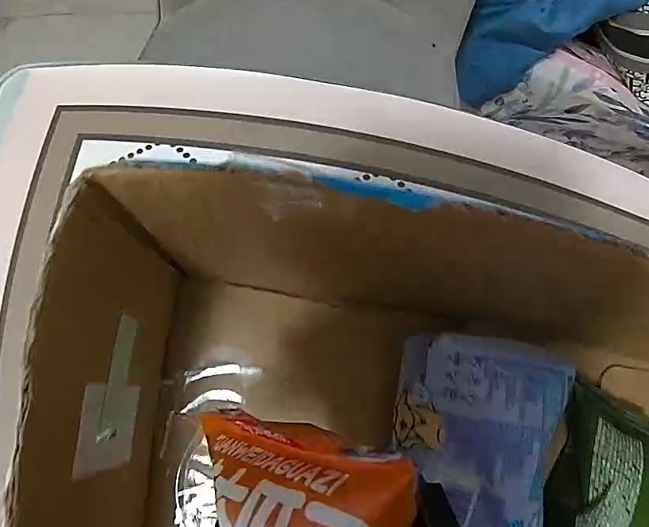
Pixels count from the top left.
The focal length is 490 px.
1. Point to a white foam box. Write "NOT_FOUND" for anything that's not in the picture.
NOT_FOUND
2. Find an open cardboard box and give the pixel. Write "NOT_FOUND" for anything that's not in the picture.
column 107, row 303
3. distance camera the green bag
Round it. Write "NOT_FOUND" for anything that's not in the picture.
around 15 centimeters
